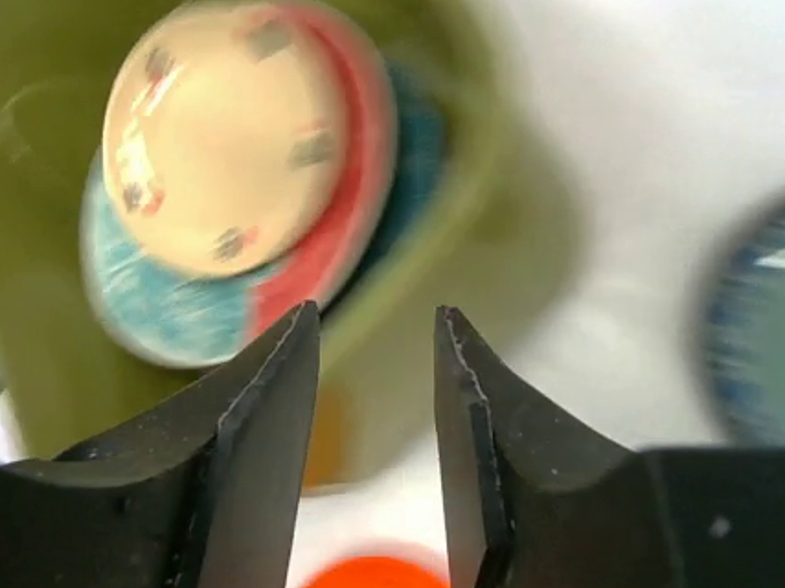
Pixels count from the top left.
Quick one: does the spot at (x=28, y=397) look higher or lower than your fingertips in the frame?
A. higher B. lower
B

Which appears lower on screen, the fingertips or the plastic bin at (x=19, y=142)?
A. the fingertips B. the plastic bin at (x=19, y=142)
A

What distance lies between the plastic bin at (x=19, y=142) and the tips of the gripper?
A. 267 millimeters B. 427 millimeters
B

